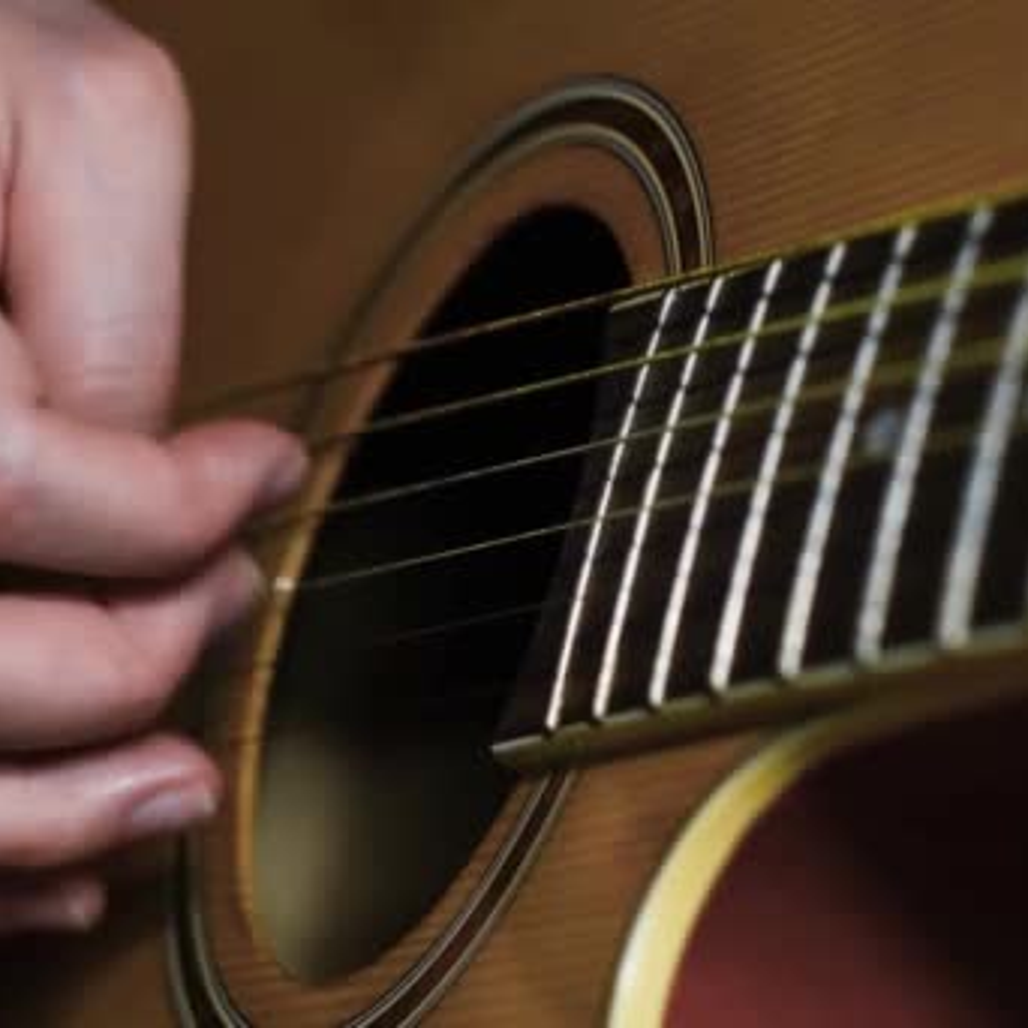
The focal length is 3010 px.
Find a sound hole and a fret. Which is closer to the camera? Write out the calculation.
Sound hole: at (431, 620), depth ≈ 43.3 cm
Fret: at (996, 431), depth ≈ 29.5 cm
Depths: 29.5 < 43.3
Closer to the camera: fret
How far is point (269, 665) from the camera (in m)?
0.445
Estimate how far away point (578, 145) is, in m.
0.422
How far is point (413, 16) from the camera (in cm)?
47.2
